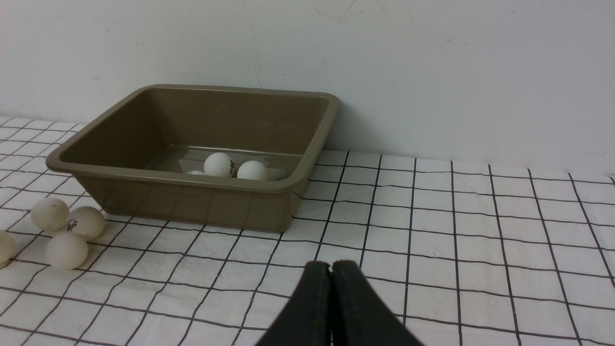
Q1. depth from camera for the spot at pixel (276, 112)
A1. 61.0 cm

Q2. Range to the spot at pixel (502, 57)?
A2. 51.5 cm

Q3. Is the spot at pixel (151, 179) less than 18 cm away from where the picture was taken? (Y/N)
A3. N

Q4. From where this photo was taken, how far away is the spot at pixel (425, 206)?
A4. 53.2 cm

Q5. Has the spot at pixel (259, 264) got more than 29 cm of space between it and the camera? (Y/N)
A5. Y

